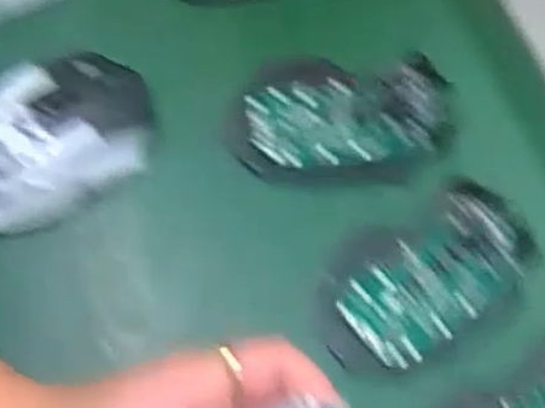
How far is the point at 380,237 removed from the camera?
1.519 ft

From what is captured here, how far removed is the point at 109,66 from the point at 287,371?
21.0 centimetres

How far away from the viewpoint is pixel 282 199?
0.528 metres

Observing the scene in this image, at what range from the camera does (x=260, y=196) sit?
0.530m

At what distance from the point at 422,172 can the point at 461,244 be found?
0.153 feet

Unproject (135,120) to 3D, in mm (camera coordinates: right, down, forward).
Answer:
(-70, -43, 467)

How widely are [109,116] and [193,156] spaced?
0.258ft

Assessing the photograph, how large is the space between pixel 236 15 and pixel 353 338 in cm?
20.2

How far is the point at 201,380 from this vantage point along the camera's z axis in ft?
1.162

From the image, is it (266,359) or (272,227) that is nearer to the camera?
(266,359)

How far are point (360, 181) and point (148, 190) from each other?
0.426 feet

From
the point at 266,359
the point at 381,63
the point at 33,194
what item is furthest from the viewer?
the point at 381,63

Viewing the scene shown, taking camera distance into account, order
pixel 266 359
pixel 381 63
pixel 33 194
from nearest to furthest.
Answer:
pixel 266 359 < pixel 33 194 < pixel 381 63

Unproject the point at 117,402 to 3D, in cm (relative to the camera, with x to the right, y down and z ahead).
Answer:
(-6.1, 7.9, 35.2)

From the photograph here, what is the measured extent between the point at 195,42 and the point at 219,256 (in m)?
0.124

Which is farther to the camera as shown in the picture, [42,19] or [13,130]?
[42,19]

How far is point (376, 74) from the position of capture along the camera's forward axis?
1.629 feet

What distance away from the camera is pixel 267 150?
0.477 meters

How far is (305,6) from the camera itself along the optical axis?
524 mm

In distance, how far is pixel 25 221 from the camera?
0.449 meters

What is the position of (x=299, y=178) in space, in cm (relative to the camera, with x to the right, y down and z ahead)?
(1.4, -1.3, 48.4)

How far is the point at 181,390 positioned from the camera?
35.1 centimetres

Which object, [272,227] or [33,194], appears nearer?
[33,194]
